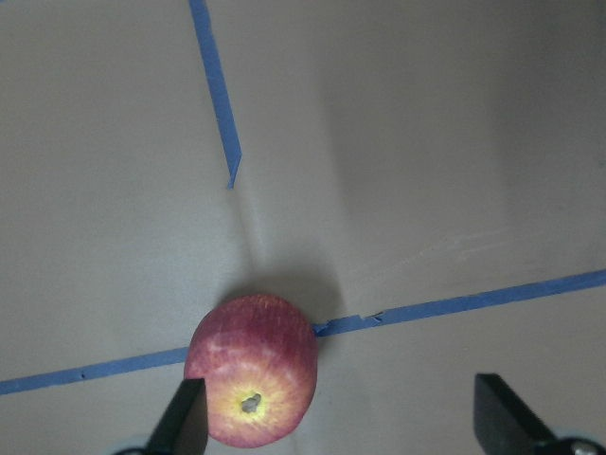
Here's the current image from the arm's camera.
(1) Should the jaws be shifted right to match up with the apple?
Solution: No.
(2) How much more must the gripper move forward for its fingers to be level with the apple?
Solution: 0.058 meters along the approach axis.
